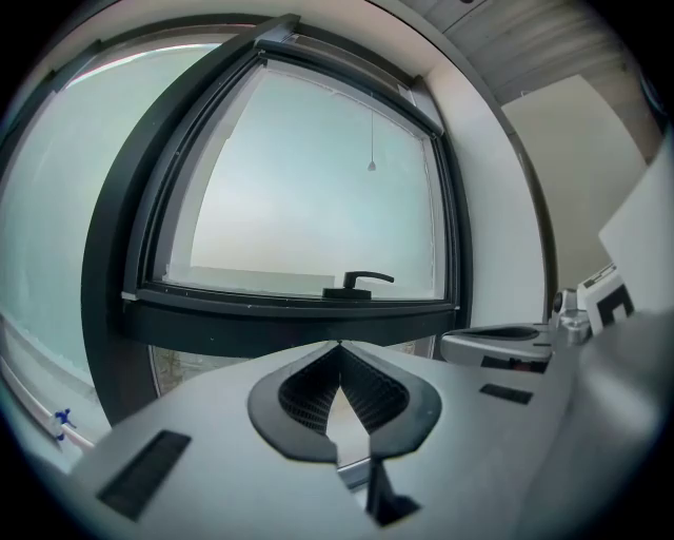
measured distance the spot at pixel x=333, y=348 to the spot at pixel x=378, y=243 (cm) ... 38
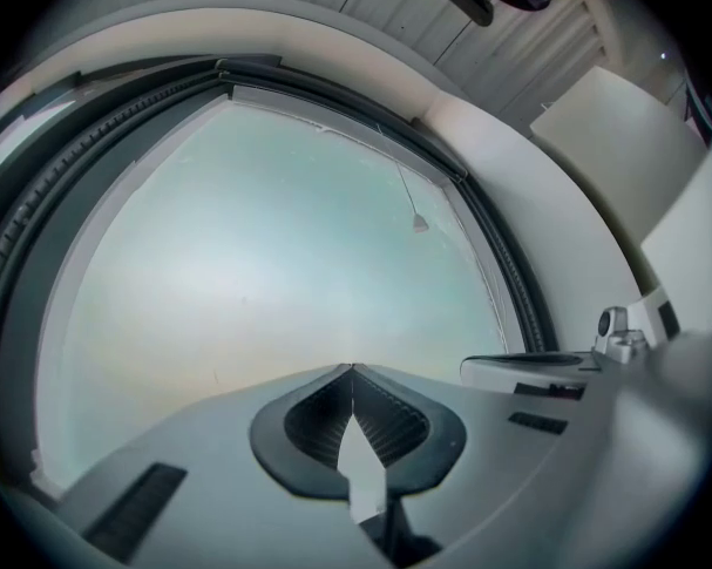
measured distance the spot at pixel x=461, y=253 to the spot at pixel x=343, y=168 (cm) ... 36
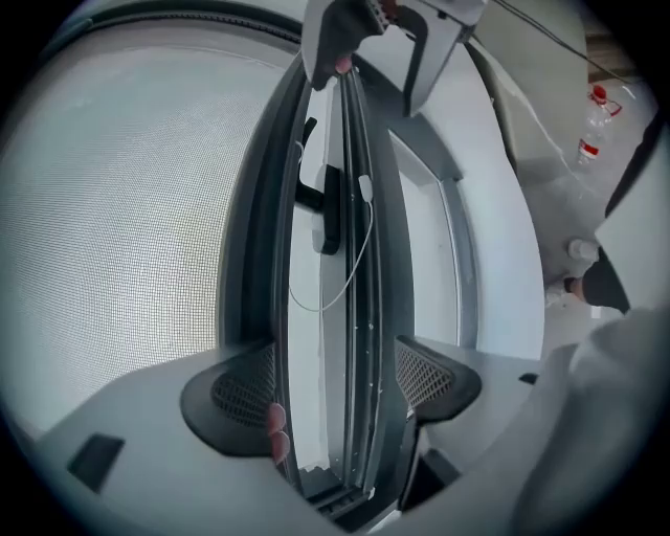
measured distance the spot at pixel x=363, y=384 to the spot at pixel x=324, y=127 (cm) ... 41
